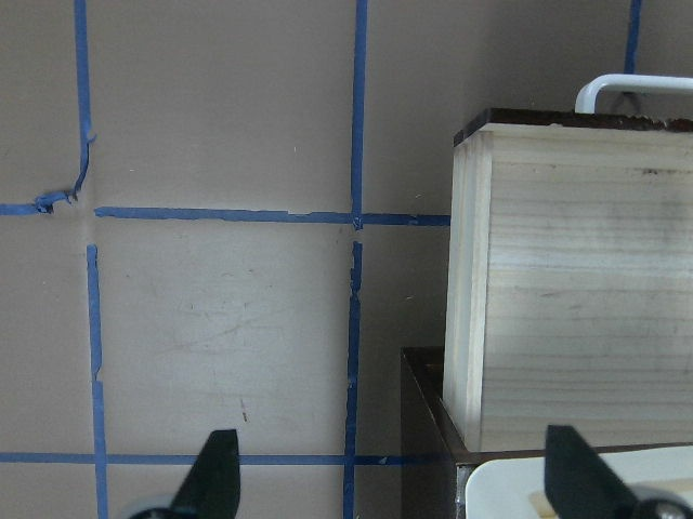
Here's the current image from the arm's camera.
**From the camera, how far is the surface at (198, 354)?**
18.6 inches

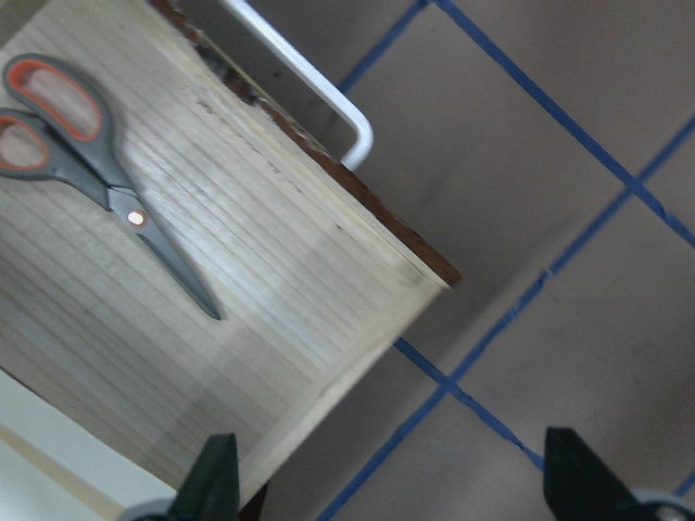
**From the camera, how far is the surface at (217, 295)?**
12.7 inches

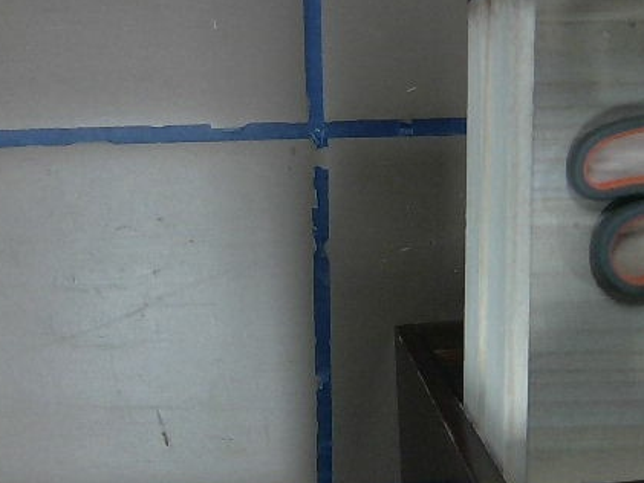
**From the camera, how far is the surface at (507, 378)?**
10.9 inches

